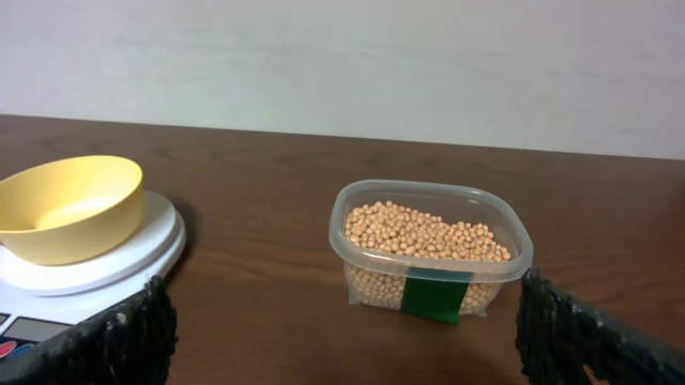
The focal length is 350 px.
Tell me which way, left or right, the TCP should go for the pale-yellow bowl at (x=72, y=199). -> Left!
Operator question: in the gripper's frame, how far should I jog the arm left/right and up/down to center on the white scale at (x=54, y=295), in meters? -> Aligning the claw with the white scale at (x=54, y=295) in the gripper's frame takes 0.222 m to the left and 0.113 m down.
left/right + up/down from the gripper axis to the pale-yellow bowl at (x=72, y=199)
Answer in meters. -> Shift 0.257 m to the left and 0.073 m down.
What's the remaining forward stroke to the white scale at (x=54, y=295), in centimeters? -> About 13.5 cm along the axis.
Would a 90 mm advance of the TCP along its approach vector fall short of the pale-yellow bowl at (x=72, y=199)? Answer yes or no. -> Yes
